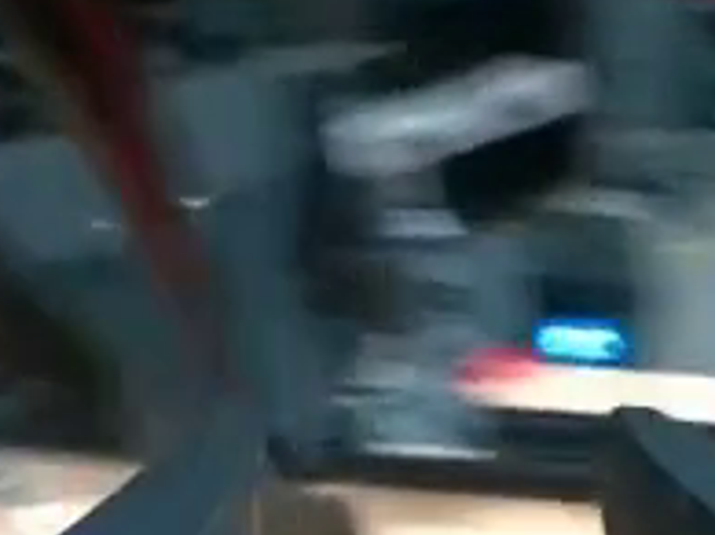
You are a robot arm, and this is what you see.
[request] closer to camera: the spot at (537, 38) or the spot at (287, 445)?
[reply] The spot at (287, 445)
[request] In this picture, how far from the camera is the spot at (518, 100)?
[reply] About 236mm
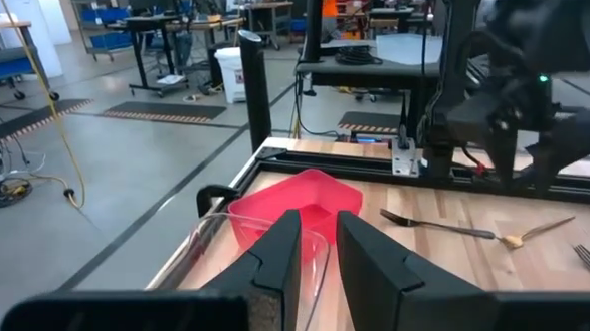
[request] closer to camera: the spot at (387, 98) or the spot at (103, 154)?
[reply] The spot at (103, 154)
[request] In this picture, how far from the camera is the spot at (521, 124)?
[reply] About 344mm
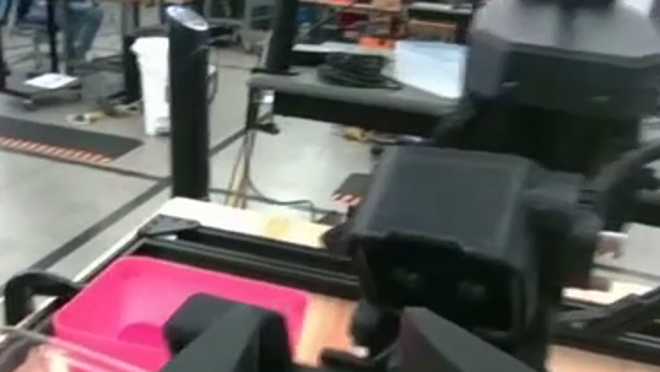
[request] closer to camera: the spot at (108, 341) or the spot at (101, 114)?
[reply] The spot at (108, 341)
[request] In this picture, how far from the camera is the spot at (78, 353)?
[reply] About 379mm
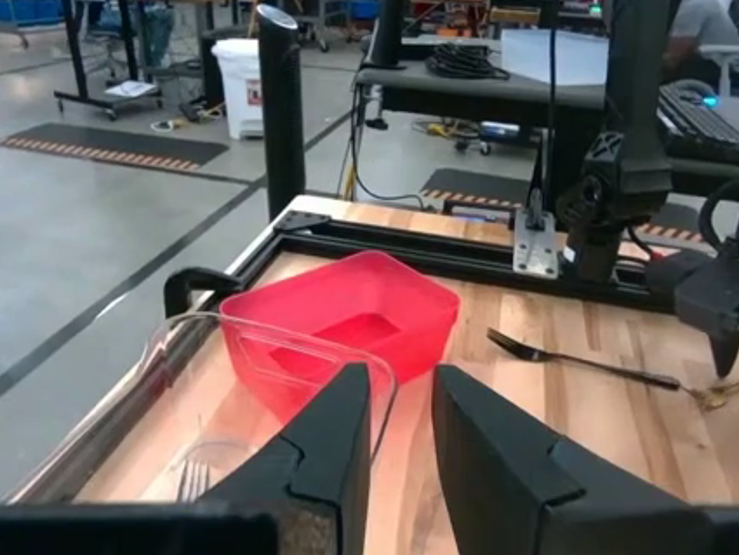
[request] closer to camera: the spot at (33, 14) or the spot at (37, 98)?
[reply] The spot at (37, 98)
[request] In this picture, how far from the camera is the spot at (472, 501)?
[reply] About 80mm
